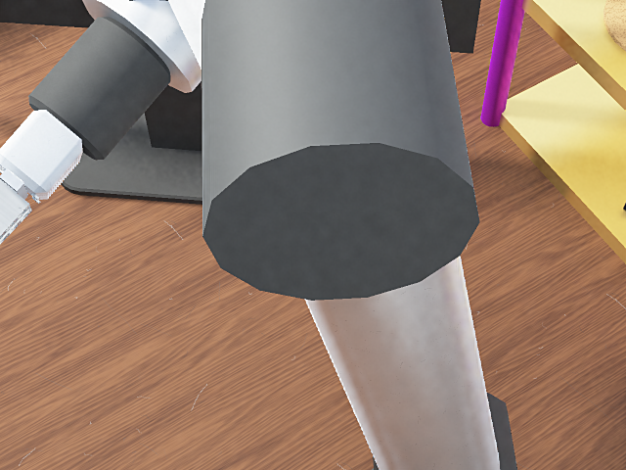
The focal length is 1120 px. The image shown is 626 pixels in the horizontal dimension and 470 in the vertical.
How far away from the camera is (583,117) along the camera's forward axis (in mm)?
1045

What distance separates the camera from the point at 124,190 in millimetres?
1014

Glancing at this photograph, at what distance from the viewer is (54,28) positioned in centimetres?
114.2

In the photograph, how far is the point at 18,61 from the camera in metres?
1.118

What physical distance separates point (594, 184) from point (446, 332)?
525 millimetres

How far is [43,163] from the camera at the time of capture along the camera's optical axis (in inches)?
21.95

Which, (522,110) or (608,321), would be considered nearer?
(608,321)

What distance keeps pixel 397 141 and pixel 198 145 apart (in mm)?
684

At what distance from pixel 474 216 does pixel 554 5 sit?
0.564 meters

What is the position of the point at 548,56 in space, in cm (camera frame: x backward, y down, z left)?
(-111.3, -17.7, -23.3)

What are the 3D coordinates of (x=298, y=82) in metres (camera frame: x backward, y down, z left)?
(-0.375, -0.051, 0.005)

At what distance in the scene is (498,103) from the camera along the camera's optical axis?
3.395 ft

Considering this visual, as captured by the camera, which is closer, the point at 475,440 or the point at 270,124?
the point at 270,124

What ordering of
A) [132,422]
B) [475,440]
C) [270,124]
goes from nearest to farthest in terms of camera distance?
[270,124], [475,440], [132,422]

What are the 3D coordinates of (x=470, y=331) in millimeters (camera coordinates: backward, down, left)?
(-557, 48, -78)

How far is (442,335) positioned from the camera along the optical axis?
0.519m

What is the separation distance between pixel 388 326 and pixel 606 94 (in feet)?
2.107

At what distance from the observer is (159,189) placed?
3.329ft

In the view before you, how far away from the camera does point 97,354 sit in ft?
3.059

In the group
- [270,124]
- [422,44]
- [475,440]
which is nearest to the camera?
[270,124]

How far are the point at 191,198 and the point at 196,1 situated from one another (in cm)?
52.1

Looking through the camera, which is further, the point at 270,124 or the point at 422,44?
the point at 422,44

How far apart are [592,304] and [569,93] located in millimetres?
221
